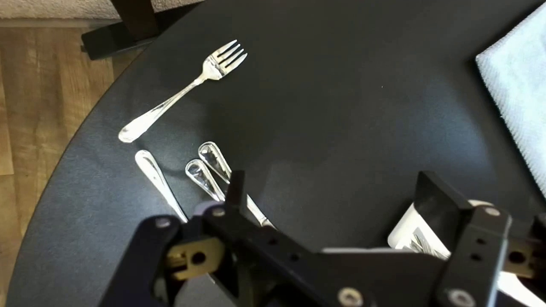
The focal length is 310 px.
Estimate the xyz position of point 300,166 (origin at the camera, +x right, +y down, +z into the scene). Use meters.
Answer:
(0.031, 0.016, 0.396)

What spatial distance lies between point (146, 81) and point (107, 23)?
88.3cm

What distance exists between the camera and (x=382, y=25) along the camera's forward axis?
417mm

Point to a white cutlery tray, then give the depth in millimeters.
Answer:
(399,230), 414 millimeters

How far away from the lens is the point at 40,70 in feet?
3.28

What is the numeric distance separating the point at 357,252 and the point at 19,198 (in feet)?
4.04

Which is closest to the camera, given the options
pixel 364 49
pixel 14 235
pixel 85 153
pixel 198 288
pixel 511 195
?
pixel 85 153

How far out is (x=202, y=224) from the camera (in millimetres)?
112

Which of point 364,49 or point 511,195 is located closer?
point 364,49

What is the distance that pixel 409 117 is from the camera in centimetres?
43.2

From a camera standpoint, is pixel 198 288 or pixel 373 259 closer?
pixel 373 259

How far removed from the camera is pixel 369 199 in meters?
0.42

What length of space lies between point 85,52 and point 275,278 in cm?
118.5

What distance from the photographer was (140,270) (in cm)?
8.6

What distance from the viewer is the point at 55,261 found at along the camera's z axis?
33.1 cm

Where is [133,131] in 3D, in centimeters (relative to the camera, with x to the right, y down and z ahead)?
(-15.6, -2.5, 34.6)

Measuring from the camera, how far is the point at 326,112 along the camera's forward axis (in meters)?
0.40

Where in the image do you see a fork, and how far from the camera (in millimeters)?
[171,100], 355 millimeters

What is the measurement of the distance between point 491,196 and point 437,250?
0.411 ft
